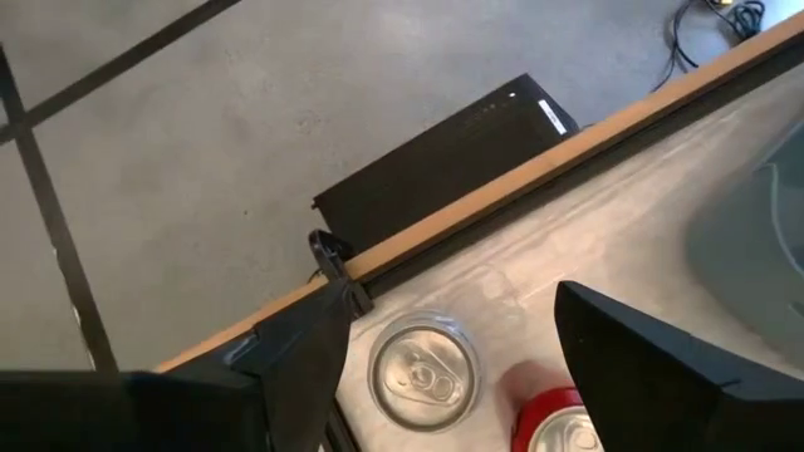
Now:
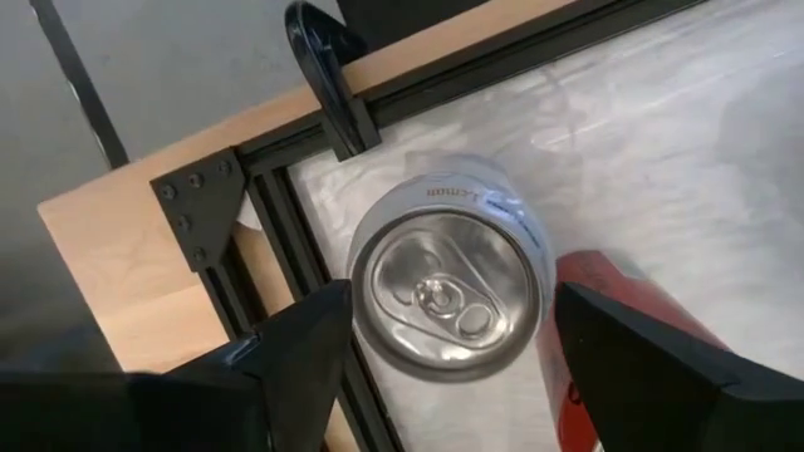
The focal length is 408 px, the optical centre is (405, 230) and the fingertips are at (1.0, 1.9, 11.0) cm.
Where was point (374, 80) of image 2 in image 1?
[365, 270]
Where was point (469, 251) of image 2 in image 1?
[435, 350]
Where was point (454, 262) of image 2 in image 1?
[427, 356]
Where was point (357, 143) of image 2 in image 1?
[357, 309]
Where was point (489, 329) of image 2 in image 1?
[454, 394]
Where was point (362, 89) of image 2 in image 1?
[358, 276]
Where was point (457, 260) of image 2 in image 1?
[429, 355]
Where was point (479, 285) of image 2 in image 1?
[442, 368]
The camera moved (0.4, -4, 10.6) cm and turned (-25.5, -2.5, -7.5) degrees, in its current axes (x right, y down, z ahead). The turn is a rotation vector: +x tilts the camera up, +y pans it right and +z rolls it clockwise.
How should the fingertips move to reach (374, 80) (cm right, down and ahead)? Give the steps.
Match in image 1: (365, 270)
Lens distortion: small
With the camera's turn undone = (365, 270) rotated by (25.5, 2.5, 7.5) degrees = (389, 78)
Shift in x = 389 - 374 = 15 px
Pixels from centre = 389 - 405 = -16 px
Depth = (focal length * move right - pixels from centre * move ahead) / shift = (408 * 0.4 - (-16) * 10.6) / 15 = (163.2 - (-169.6)) / 15 = 332.8 / 15 = 22.2 cm
Right of the camera = (x - centre x) * depth / focal length = (374 - 405) * 22.2 / 408 = -1.7 cm
Down from the camera = (y - centre y) * depth / focal length = (80 - 230) * 22.2 / 408 = -8.2 cm
Offset = (right, down, depth) - fingertips = (-1.7, -8.2, 22.2) - (1.0, 1.9, 11.0) = (-2.7, -10.1, 11.2) cm
Between the fingers? no
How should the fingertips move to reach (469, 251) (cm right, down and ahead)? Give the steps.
Match in image 1: (435, 350)
Lens distortion: small
With the camera's turn undone = (435, 350) rotated by (25.5, 2.5, 7.5) degrees = (448, 169)
Shift in y = 169 - 251 = -82 px
Pixels from centre = 169 - 230 = -61 px
Depth = (focal length * move down - pixels from centre * move ahead) / shift = (408 * (-4) - (-61) * 10.6) / (-82) = (-1632 - (-646.6)) / (-82) = -985.4 / (-82) = 12.0 cm
Right of the camera = (x - centre x) * depth / focal length = (469 - 405) * 12.0 / 408 = 1.9 cm
Down from the camera = (y - centre y) * depth / focal length = (251 - 230) * 12.0 / 408 = 0.6 cm
Offset = (right, down, depth) - fingertips = (1.9, 0.6, 12.0) - (1.0, 1.9, 11.0) = (0.9, -1.3, 1.0) cm
Between the fingers? maybe
